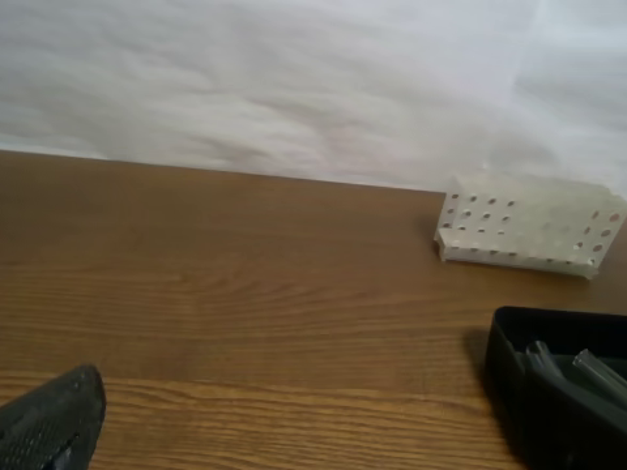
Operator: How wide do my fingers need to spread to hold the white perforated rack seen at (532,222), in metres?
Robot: It measures about 0.104 m.
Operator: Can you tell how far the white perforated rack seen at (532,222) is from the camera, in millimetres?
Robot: 466 mm or so.
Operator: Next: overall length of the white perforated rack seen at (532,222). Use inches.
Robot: That's around 7.6 in.
